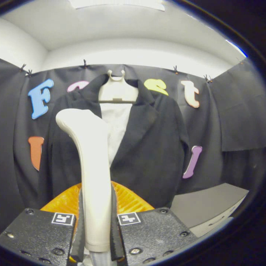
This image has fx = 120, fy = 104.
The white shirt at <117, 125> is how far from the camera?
31.0 cm or so.
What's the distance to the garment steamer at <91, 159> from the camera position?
Close to 11.2 cm.
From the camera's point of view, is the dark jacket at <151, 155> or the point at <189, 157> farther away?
That's the point at <189, 157>.
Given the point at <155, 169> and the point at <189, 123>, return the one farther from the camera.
The point at <189, 123> is further away.
